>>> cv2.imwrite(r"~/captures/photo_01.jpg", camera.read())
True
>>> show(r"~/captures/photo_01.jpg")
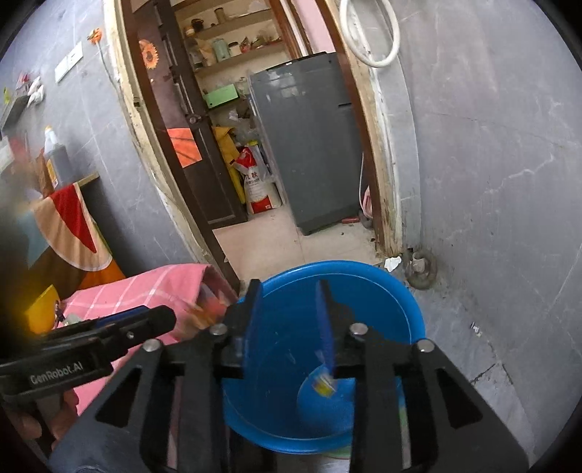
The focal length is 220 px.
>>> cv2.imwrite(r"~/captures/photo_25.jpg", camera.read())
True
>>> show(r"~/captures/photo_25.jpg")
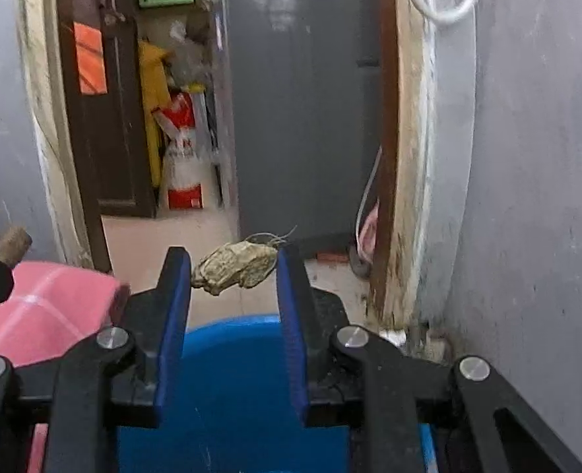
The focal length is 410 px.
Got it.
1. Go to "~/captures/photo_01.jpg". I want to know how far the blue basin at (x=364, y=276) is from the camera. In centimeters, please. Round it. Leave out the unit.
29
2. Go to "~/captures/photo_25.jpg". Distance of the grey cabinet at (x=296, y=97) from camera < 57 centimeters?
no
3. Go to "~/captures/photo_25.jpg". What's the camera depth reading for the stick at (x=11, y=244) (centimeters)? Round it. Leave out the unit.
15
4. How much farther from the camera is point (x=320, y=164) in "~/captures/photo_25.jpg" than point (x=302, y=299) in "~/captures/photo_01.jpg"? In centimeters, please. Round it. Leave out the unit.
78
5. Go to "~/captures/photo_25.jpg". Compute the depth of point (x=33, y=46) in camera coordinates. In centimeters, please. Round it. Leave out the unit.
55
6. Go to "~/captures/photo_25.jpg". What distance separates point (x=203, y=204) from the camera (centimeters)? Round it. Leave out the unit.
164
